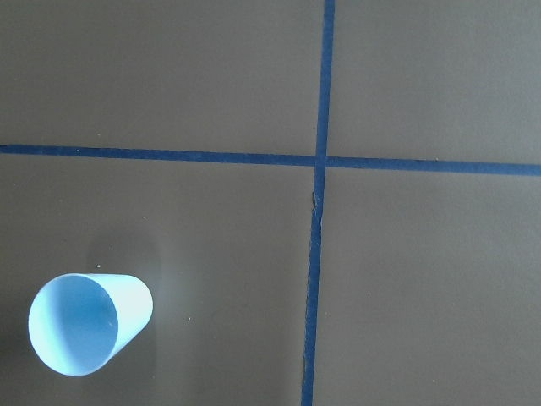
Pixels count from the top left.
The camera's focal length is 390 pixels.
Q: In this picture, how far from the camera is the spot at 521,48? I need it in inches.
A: 13.8
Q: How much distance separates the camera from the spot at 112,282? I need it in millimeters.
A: 319
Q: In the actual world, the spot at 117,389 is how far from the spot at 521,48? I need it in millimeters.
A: 494
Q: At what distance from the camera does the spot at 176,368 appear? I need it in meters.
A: 0.372
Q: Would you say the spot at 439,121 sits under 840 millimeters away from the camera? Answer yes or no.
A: Yes.
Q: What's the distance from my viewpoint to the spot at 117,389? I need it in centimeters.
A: 37.8
